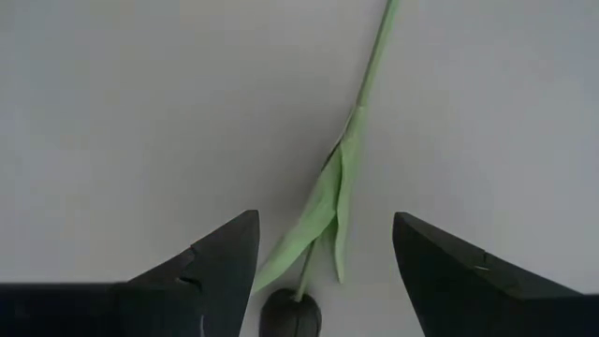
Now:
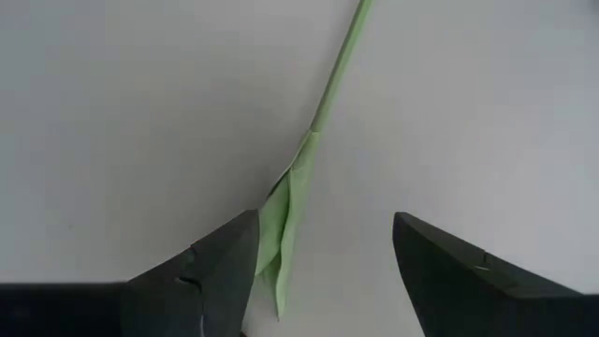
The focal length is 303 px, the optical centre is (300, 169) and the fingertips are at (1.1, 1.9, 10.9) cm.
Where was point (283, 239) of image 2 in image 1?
[338, 206]
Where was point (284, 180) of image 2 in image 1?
[336, 149]
